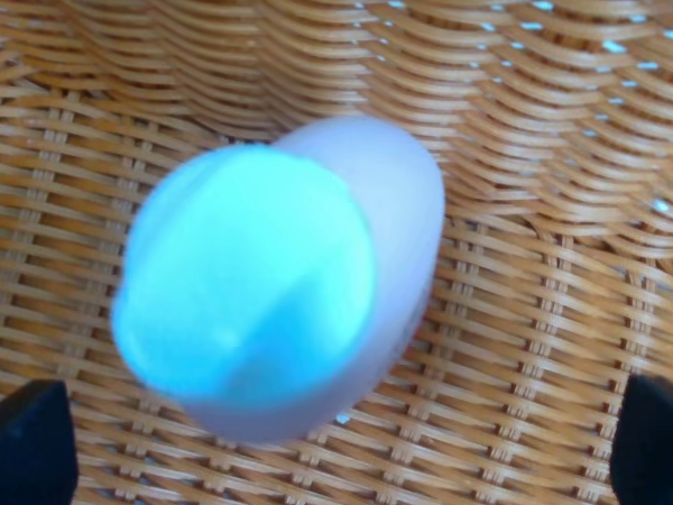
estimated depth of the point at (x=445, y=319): 18.3cm
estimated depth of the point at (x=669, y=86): 13.2cm
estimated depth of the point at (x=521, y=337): 18.3cm
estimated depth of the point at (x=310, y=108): 16.7cm
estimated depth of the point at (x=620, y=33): 12.2cm
